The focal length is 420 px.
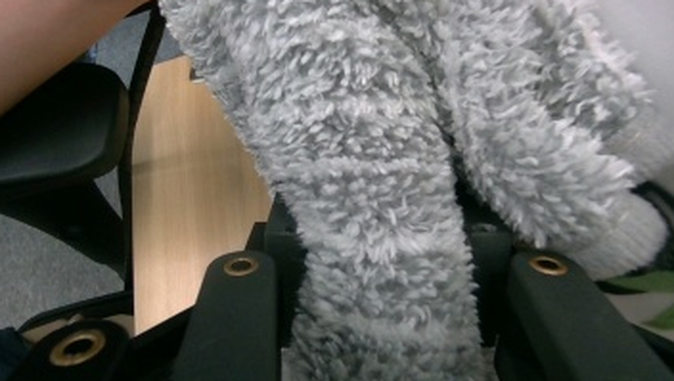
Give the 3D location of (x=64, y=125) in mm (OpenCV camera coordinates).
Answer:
(-169, -40, 255)

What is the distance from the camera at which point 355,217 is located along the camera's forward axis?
73mm

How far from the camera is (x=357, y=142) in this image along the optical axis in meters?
0.072

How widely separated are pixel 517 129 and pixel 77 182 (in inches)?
10.43

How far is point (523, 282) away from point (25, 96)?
31.0 cm

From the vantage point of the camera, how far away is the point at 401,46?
0.073m

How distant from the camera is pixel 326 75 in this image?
0.234ft

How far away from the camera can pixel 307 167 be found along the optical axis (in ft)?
0.243

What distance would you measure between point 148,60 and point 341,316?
0.884 feet

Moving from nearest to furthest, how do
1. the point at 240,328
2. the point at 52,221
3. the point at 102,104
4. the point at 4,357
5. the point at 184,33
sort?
the point at 240,328, the point at 184,33, the point at 102,104, the point at 4,357, the point at 52,221

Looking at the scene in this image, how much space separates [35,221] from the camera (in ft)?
1.154

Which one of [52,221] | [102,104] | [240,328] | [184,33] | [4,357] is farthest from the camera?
[52,221]

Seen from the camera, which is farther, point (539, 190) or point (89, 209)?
point (89, 209)

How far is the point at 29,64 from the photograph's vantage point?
222 millimetres

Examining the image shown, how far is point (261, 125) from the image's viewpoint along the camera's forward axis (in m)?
0.078

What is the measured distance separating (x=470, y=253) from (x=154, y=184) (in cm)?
33.0

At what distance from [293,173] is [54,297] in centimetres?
122.2

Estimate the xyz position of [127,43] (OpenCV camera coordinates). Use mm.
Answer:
(-667, -470, 1301)

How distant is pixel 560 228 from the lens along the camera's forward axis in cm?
7.7

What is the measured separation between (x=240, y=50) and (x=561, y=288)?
0.068 m

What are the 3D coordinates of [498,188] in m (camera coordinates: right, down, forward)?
(0.031, 0.000, 0.080)

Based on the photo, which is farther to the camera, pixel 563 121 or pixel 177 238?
pixel 177 238

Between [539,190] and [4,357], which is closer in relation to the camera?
[539,190]
